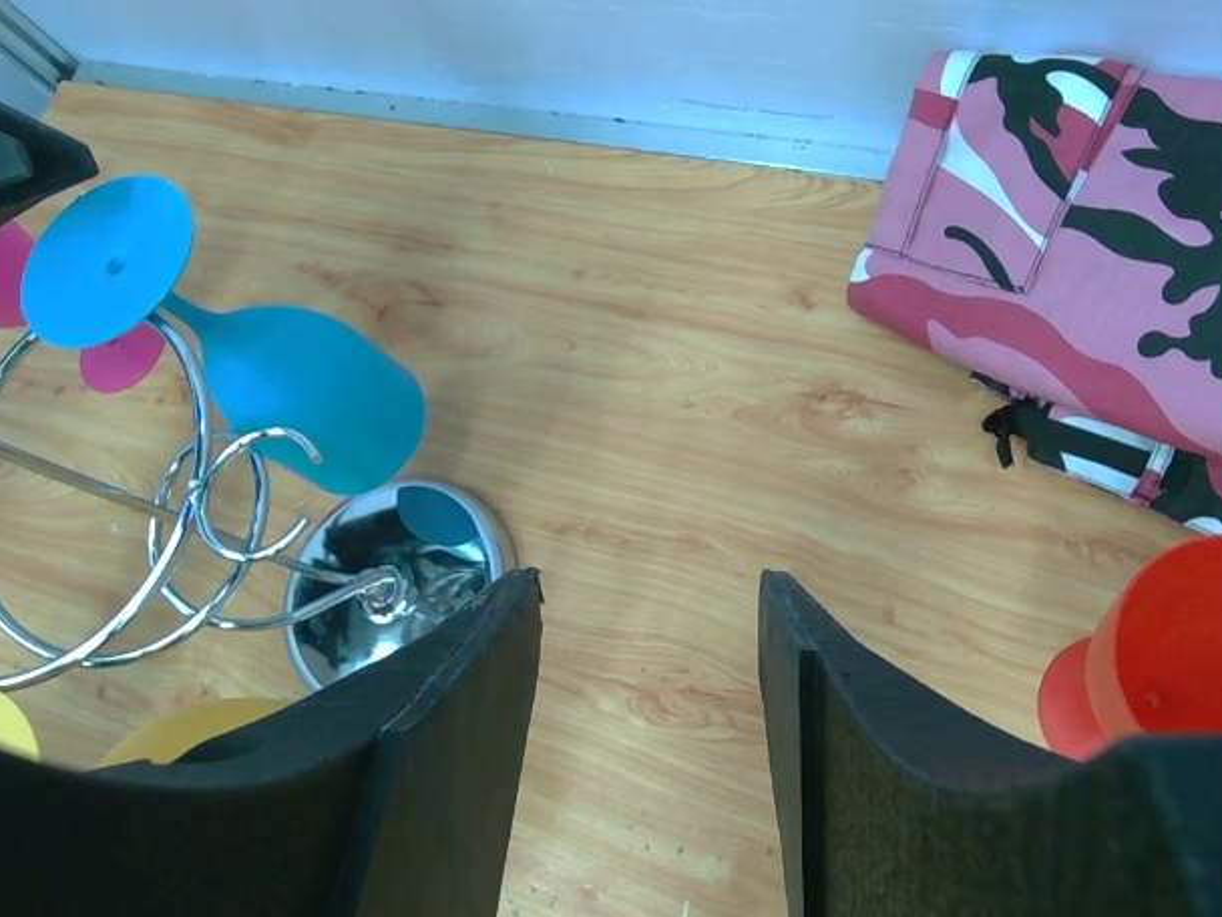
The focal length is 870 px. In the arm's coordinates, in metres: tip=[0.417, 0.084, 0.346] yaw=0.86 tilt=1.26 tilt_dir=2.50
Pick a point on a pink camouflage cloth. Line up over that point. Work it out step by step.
Pink camouflage cloth: at (1194, 252)
Going straight down, the gripper lands at: (801, 748)
Gap right in the picture ~ 0.198 m
Gap up in the picture ~ 0.206 m
Picture right, in the arm's axes = (cos(yaw), sin(yaw)) = (cos(0.86), sin(0.86)) = (0.652, 0.758)
Picture up, in the arm's axes = (-sin(yaw), cos(yaw)) = (-0.758, 0.652)
Move = gap right * picture right + gap up * picture up = 0.198 * (0.652, 0.758) + 0.206 * (-0.758, 0.652) = (-0.027, 0.284) m
Goal = tip + move = (0.417, 0.084) + (-0.027, 0.284) = (0.390, 0.368) m
Distance to move = sqrt((-0.027)**2 + 0.284**2) = 0.285 m
Lined up before the move (within 0.02 m)? 0.285 >= 0.02, so no
